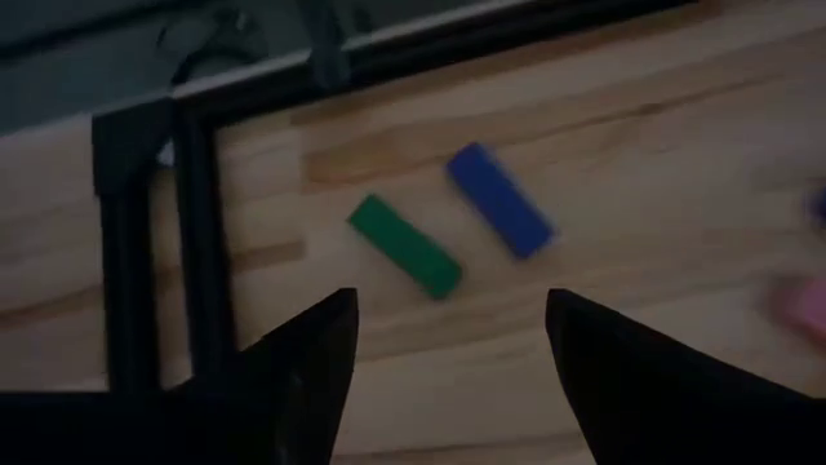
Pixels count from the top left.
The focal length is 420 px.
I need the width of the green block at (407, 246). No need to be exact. ~1in.
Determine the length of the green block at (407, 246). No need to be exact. ~3in.
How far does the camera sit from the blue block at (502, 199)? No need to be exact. ~10in.
